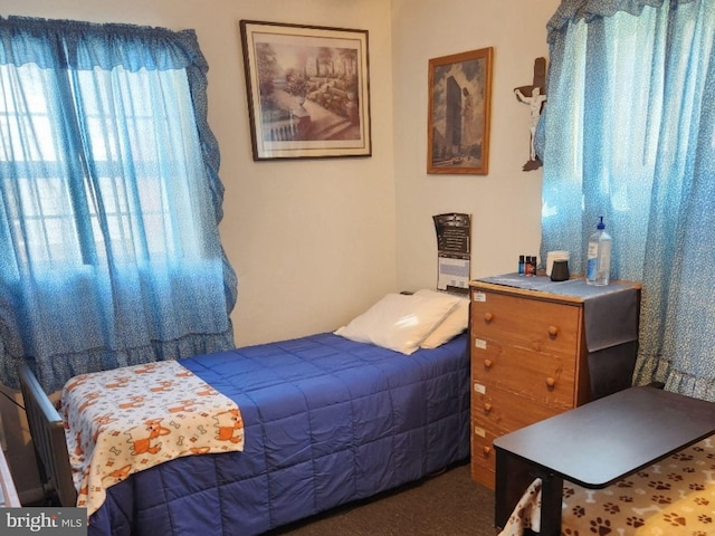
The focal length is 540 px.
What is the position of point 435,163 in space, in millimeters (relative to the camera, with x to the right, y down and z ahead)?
(441, -593, 3049)

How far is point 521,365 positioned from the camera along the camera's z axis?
7.30 ft

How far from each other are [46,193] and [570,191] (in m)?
2.26

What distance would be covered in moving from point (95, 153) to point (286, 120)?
992 millimetres

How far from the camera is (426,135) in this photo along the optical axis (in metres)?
3.10

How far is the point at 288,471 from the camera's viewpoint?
218 centimetres

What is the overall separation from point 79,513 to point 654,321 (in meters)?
2.13

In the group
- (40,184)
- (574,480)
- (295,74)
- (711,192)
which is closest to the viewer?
(574,480)

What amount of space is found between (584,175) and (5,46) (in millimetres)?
2420

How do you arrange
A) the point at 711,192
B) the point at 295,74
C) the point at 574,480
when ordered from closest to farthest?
the point at 574,480, the point at 711,192, the point at 295,74

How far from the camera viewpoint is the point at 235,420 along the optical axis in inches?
80.7

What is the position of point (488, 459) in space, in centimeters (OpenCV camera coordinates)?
(60, 88, 246)

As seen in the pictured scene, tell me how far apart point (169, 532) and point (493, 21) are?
8.59 ft

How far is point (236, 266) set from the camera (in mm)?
2889

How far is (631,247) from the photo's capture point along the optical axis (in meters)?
2.12

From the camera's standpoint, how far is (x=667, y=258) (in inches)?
79.3

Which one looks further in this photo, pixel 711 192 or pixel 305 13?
pixel 305 13

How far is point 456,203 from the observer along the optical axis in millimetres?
2965

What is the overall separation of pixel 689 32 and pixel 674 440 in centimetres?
136

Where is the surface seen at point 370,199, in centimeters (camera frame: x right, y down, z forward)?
(8, -42, 331)

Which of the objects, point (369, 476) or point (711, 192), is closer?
point (711, 192)

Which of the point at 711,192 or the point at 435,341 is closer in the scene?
the point at 711,192

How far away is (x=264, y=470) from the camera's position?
6.97 ft
